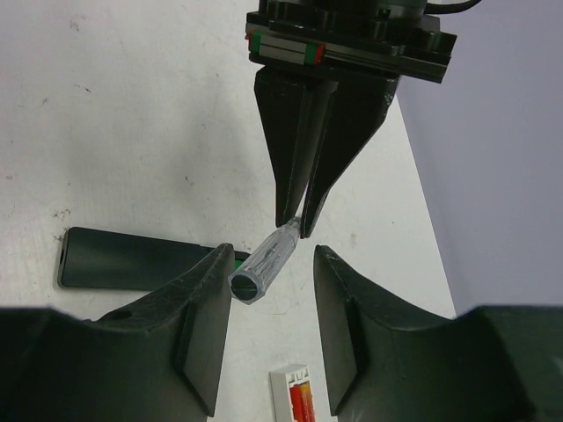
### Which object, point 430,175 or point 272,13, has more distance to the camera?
point 430,175

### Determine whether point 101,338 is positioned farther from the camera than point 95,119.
no

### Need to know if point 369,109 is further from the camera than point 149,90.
no

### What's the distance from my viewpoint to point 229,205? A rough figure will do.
around 13 inches

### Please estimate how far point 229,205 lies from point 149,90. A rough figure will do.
around 5 inches

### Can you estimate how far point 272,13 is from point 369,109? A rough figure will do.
around 2 inches

